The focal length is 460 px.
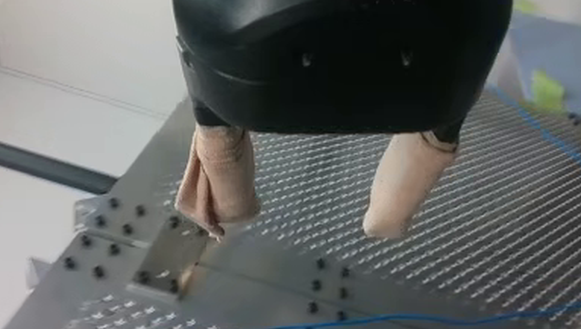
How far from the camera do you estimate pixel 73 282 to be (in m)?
0.429

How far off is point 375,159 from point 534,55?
2.599ft

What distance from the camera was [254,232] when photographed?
21.17 inches

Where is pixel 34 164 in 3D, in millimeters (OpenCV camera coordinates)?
(-322, 0, 581)

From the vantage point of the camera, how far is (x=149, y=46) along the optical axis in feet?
5.456

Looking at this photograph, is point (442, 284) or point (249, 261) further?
point (442, 284)

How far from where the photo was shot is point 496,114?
986mm

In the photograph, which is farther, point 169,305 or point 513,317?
point 513,317

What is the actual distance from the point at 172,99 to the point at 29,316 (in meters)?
1.456

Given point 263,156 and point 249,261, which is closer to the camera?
point 249,261

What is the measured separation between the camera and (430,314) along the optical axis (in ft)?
1.663

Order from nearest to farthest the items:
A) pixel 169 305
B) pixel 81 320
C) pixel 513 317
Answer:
pixel 81 320
pixel 169 305
pixel 513 317

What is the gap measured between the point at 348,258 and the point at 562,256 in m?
0.333

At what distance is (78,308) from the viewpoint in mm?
410

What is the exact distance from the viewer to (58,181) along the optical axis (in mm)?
586

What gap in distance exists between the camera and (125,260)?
46.3cm

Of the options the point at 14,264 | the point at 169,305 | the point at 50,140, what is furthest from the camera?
the point at 50,140

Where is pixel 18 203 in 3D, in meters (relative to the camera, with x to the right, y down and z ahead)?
(-0.826, 0.120, 1.406)

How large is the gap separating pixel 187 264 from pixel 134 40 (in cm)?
138.2

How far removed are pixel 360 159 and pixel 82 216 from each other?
0.401 metres

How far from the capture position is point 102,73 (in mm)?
1766

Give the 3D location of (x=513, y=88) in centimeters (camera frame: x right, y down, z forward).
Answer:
(56.3, -19.1, 117.4)

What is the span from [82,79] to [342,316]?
1649mm
